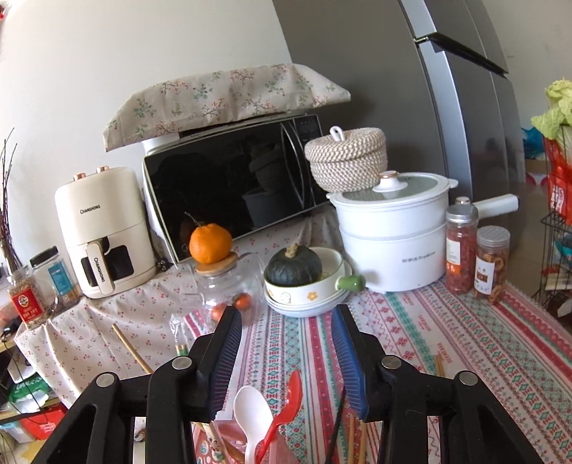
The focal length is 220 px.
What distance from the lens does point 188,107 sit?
0.481 meters

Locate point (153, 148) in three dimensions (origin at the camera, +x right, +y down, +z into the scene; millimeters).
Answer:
(-283, -193, 485)

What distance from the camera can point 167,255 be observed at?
0.620 m

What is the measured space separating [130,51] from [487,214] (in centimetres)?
118.2

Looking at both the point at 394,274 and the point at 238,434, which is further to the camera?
the point at 394,274

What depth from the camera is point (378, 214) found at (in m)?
0.402

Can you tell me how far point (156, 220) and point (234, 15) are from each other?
900 mm

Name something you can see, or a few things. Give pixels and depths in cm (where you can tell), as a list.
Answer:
- glass jar [228,289]
- orange [210,243]: 46.0 cm
- microwave [235,186]: 59.6 cm

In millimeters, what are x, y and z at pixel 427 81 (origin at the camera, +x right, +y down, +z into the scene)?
(352, -400, 507)

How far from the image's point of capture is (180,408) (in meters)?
0.058

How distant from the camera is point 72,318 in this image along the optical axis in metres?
0.465

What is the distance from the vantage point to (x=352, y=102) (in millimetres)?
759

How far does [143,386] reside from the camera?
2.63 inches

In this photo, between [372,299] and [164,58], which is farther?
[164,58]

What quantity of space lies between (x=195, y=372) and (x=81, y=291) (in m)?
0.689

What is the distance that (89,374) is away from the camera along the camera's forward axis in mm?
465

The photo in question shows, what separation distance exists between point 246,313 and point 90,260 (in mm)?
362

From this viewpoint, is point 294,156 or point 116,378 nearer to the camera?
point 116,378
